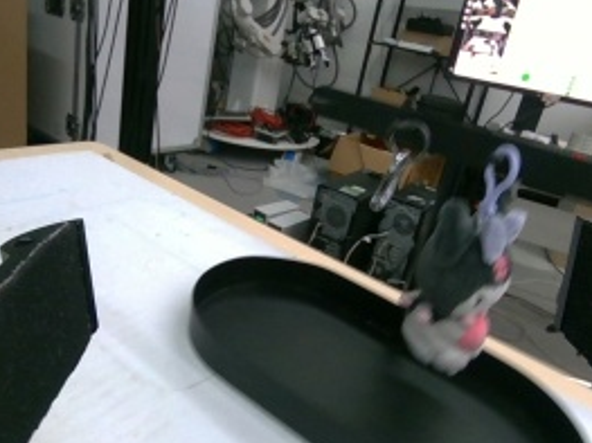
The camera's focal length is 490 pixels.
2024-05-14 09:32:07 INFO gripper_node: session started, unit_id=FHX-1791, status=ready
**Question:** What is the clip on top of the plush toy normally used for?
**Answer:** It is normally used to attach the toy to something like a bag or a set of keys.

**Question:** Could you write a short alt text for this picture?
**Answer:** A small plush toy with a clip hangs over a black oval tray on a white table in a cluttered workshop.

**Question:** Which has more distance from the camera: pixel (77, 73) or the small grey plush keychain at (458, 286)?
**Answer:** pixel (77, 73)

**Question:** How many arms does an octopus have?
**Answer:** An octopus has eight arms.

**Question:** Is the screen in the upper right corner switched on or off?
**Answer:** Switched on.

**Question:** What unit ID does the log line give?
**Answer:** The unit ID in the log line is FHX-1791.

